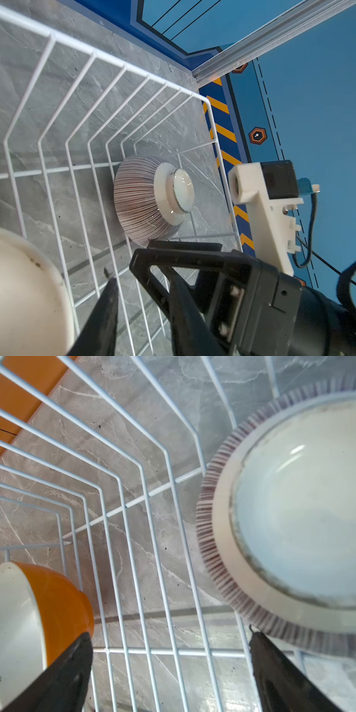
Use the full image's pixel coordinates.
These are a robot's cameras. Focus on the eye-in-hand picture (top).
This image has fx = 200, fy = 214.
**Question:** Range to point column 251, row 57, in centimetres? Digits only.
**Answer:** 57.5

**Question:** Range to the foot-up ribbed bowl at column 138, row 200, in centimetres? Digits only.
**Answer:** 20.6

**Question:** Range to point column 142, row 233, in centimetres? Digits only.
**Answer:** 21.3

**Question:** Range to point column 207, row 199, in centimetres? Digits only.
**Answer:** 49.0

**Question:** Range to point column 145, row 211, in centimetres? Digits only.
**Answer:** 20.7

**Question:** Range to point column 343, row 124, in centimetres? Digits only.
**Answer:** 52.2

